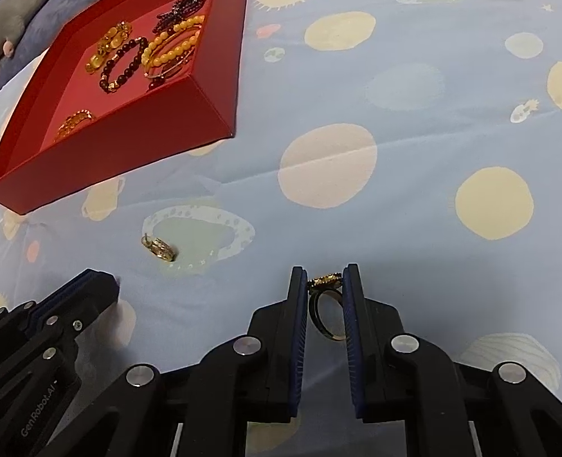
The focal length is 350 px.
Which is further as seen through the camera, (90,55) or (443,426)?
(90,55)

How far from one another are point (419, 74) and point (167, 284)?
0.175m

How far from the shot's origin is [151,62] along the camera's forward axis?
259mm

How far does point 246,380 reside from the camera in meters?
0.075

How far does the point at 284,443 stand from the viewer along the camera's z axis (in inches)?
4.90

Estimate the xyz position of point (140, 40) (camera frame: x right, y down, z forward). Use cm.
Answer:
(-14.5, -17.9, 28.8)

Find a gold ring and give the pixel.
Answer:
(328, 310)

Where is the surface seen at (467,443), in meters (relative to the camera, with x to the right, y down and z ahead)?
(0.031, 0.040, 0.047)

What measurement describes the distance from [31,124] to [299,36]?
0.283 m

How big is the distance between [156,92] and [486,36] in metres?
0.191

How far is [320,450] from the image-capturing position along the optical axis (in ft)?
0.390

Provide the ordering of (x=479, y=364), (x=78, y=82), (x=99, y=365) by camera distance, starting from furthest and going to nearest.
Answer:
1. (x=78, y=82)
2. (x=99, y=365)
3. (x=479, y=364)

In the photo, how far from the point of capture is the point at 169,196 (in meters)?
0.195

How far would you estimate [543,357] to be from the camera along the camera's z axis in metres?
0.099

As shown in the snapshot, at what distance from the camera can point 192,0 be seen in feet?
0.943

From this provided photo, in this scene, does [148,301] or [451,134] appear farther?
[148,301]

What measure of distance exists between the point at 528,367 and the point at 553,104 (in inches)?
5.09

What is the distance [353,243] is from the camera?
146mm
